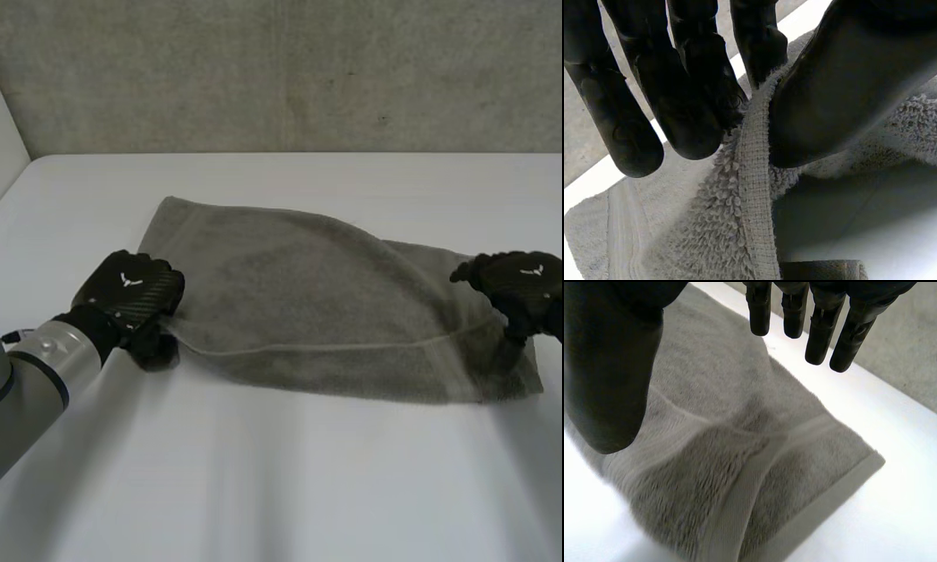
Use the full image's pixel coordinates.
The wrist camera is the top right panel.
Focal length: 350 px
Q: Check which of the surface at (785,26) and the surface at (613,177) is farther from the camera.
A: the surface at (785,26)
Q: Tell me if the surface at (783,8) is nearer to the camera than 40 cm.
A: no
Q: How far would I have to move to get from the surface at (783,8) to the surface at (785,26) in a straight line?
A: 9.6 cm
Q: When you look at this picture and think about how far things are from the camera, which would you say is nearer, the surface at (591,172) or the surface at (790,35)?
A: the surface at (591,172)
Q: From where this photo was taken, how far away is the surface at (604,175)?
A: 55.5 cm
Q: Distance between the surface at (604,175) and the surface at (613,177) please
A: 3.7 cm
